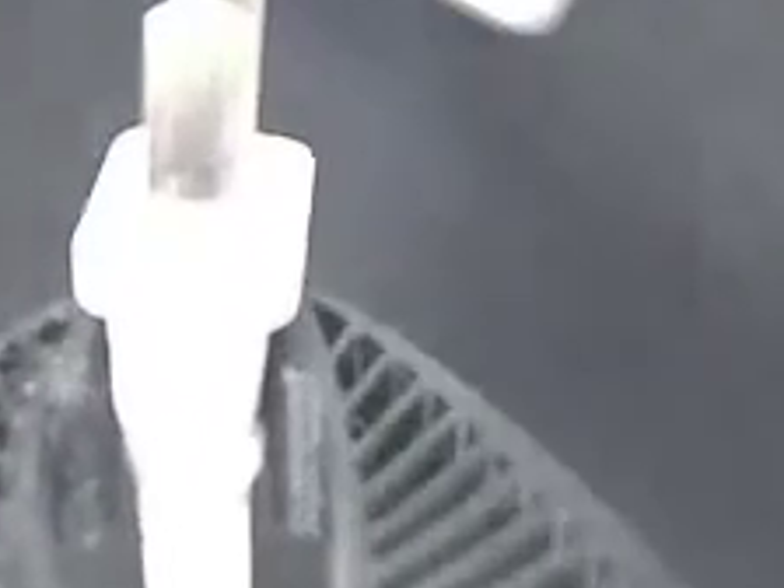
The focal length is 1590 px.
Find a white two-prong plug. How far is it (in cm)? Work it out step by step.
Location: (190, 236)
Edge pixels: (79, 298), (288, 319)
Size in the image = √((288 − 79)² + (319 − 298)²) = 210 px
Physical size ≈ 1.6 cm
Distance = focal length × physical size ÷ size in the image = 1590 × 1.6 ÷ 210 = 12.1 cm
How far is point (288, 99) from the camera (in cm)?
16.3
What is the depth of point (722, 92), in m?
0.165
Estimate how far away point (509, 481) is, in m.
0.104
